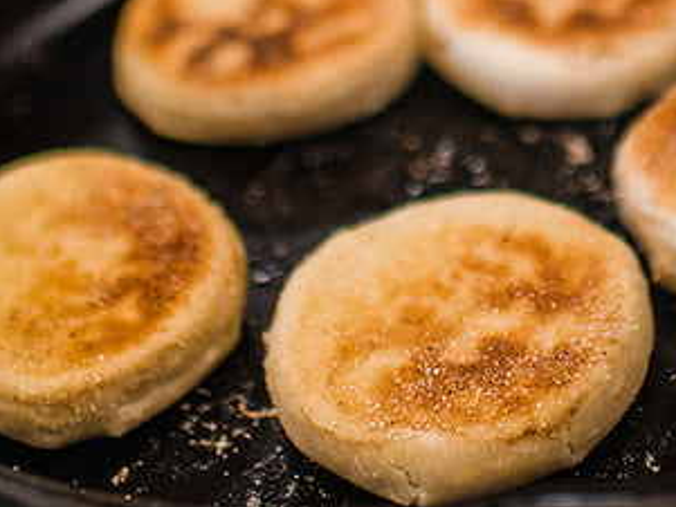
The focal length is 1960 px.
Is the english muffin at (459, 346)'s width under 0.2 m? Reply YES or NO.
YES

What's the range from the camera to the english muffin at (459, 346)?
0.423 m

